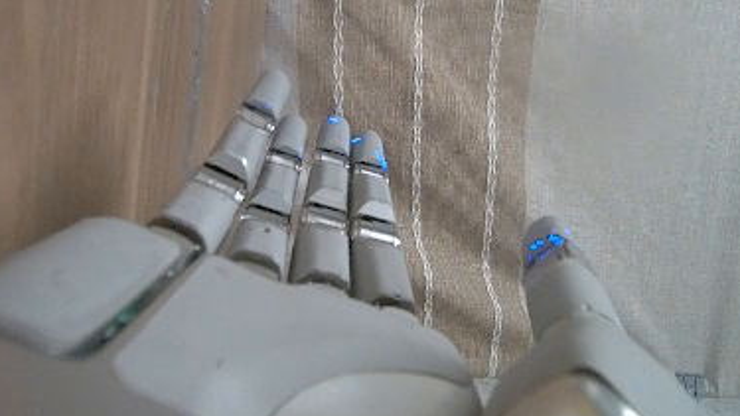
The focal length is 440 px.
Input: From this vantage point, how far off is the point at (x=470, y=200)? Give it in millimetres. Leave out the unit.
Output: 618
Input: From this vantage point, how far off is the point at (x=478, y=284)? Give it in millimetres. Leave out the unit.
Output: 652
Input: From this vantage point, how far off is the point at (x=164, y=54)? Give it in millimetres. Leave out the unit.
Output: 243
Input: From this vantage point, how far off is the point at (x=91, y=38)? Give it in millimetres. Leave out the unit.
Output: 170
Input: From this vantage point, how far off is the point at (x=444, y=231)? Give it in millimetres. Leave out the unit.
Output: 637
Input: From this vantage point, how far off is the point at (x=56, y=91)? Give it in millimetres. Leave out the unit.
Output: 154
